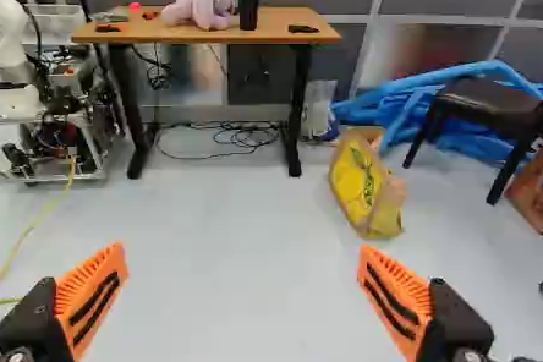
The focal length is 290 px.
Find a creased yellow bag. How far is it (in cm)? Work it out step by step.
Pixel: (361, 188)
Opposite edges: (347, 130), (384, 238)
Apparent size = sqrt((384 - 347)**2 + (238 - 130)**2) = 114 px
Actual size ~ 52.2 cm
Depth = focal length * actual size / apparent size = 290 * 52.2 / 114 = 132.8 cm
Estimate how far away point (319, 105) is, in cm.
172.2
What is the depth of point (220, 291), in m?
1.107
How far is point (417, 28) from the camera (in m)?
1.717
